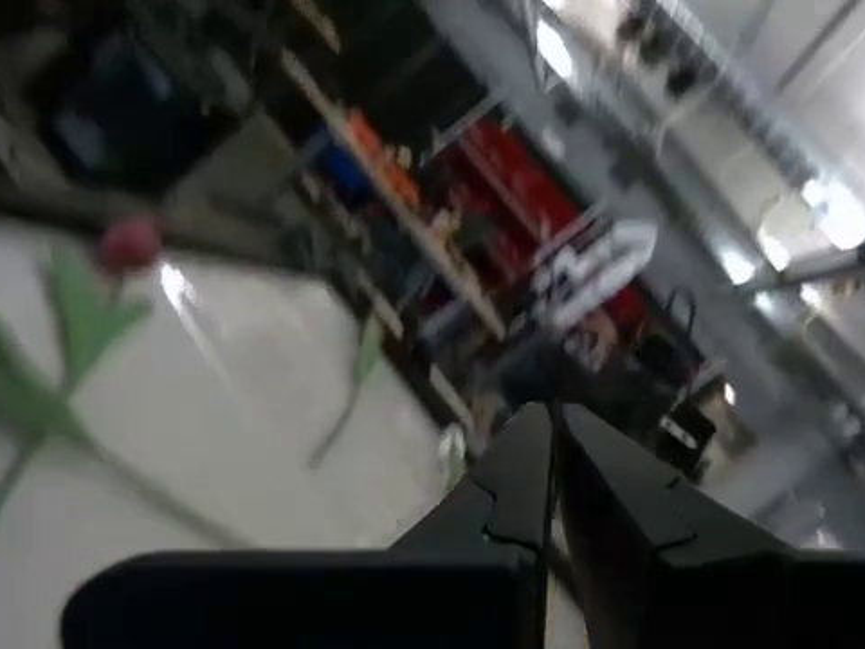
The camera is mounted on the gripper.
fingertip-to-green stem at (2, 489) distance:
26.7 cm
